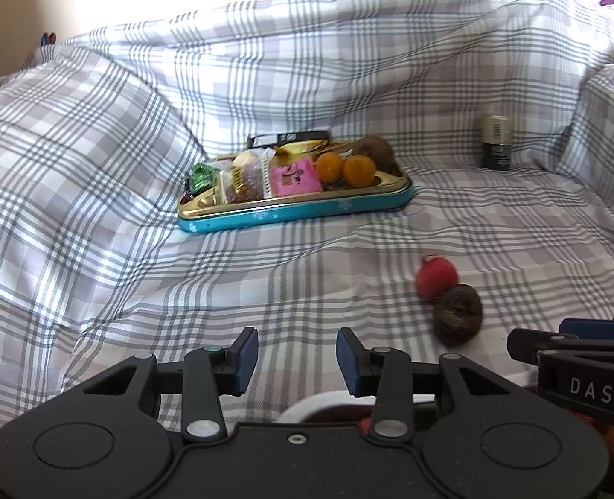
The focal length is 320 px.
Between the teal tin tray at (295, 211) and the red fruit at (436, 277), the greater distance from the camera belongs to the teal tin tray.
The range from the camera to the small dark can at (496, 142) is 0.43 m.
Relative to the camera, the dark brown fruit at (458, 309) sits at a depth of 0.21 m.
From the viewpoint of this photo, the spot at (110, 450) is 0.04 m away.
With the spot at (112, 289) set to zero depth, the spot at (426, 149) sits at 0.19 m.
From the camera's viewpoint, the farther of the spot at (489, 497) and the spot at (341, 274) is the spot at (341, 274).
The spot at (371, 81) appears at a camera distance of 0.43 m.
